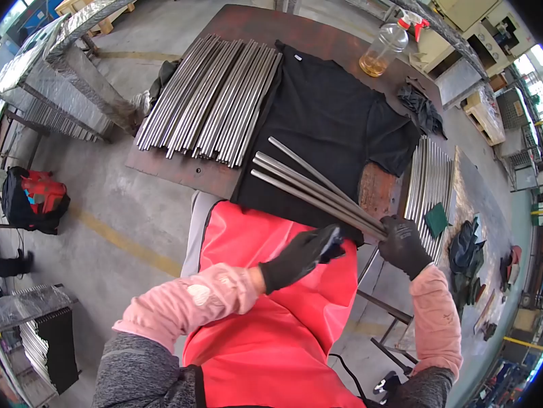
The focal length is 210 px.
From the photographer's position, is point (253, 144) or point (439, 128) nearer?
point (253, 144)

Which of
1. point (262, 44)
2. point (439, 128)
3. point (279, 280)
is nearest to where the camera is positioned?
point (279, 280)

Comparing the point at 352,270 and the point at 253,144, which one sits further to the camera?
the point at 352,270

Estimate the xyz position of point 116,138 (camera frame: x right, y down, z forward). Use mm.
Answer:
(-1067, -463, 1095)

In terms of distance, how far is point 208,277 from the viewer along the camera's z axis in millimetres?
294

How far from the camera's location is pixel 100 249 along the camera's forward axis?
0.970 m

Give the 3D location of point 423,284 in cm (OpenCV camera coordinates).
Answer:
(26.7, 13.7, 27.1)

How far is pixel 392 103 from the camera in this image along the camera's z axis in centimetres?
49.3

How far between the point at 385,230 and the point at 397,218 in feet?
0.122

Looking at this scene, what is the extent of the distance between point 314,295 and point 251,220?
0.232 m

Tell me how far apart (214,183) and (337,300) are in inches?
15.51

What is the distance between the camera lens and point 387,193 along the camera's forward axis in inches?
18.47

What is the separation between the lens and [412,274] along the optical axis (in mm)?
297

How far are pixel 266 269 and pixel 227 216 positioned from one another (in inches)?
8.41

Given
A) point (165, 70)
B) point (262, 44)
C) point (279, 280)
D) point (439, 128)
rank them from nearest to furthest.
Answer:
1. point (279, 280)
2. point (165, 70)
3. point (262, 44)
4. point (439, 128)

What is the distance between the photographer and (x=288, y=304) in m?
0.436

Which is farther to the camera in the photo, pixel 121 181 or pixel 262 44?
pixel 121 181

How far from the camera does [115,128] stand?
3.367ft

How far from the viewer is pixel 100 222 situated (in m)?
0.981

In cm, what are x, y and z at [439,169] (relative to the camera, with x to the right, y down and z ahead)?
(51.3, -10.5, 47.6)

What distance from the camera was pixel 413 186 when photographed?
472 millimetres

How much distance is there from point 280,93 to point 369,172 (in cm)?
29.0

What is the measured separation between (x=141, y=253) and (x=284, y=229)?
3.224 ft
